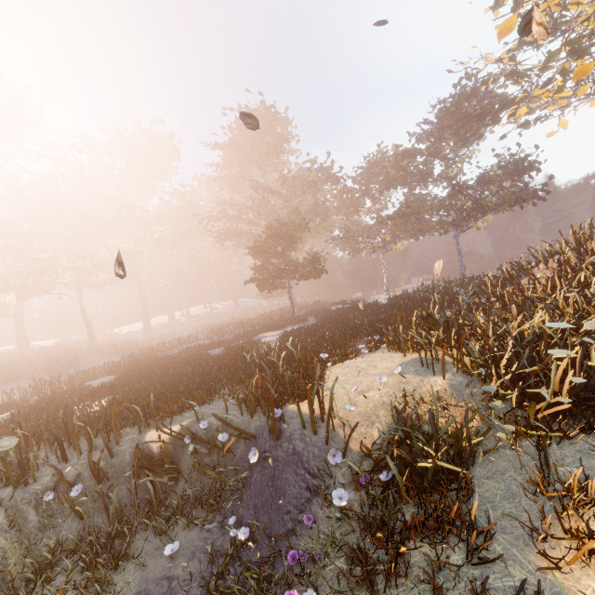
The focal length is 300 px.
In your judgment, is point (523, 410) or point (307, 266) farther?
point (307, 266)

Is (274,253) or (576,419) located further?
(274,253)

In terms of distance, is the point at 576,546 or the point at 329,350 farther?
the point at 329,350

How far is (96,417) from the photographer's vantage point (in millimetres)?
9531

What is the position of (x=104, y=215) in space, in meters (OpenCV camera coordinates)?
(-27.32, -11.65, 42.12)

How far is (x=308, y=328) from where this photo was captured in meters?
18.0

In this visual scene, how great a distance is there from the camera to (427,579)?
10.9 ft

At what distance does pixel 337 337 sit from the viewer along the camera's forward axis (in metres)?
14.0

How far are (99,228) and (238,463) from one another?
4668cm

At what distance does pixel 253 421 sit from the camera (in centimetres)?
694

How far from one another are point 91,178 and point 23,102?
12293 millimetres

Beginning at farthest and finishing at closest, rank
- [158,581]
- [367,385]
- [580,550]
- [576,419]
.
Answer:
[367,385], [576,419], [158,581], [580,550]

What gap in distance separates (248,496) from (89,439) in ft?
16.3

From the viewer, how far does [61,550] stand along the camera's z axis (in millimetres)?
5582

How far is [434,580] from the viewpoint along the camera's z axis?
3111 millimetres

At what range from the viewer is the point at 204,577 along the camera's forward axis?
14.2ft

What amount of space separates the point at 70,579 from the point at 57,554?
1.56 m

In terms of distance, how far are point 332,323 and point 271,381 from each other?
1207cm

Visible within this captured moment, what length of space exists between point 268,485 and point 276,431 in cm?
91

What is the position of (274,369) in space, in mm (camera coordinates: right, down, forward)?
(-769, 2433, 10047)

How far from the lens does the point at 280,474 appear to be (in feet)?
17.2

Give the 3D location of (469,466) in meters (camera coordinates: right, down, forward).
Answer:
(2.59, 2.55, 4.49)

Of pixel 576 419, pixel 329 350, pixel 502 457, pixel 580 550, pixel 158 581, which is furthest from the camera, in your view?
pixel 329 350
